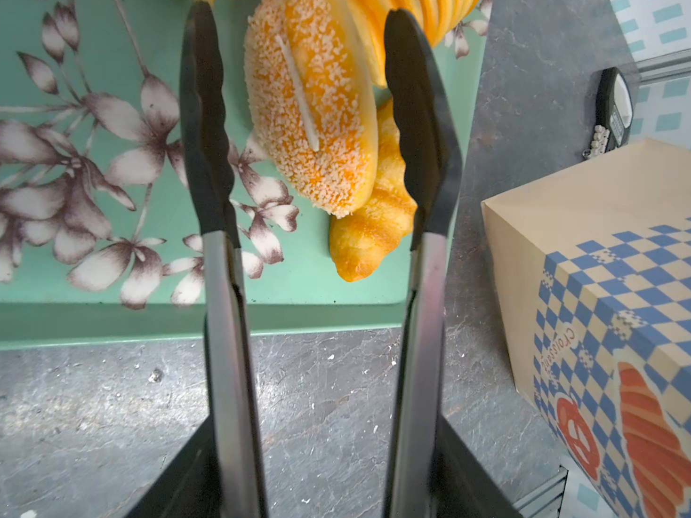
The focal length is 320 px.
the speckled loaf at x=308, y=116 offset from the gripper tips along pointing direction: 8.5 centimeters
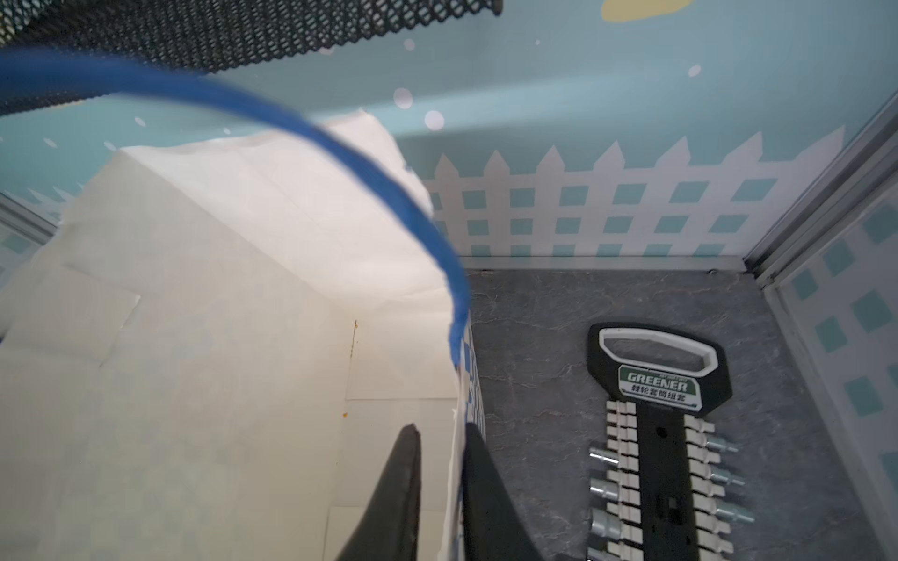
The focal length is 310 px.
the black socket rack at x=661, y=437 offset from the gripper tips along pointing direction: 13.4 centimeters
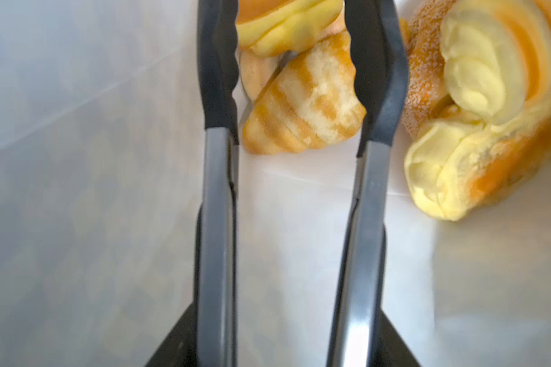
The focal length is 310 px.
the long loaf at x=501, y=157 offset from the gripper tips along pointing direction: 10.0 centimeters
